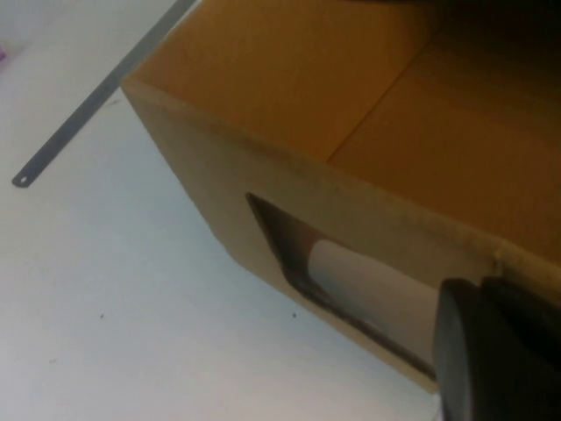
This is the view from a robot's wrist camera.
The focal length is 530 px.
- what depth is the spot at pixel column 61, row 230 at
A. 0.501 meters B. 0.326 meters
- A. 0.501 meters
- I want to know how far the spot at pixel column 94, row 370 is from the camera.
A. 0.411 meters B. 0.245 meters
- A. 0.411 meters
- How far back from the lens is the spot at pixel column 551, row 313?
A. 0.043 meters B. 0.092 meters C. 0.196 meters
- B. 0.092 meters
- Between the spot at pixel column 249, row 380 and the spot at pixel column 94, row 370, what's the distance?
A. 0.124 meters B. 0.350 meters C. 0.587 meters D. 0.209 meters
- A. 0.124 meters
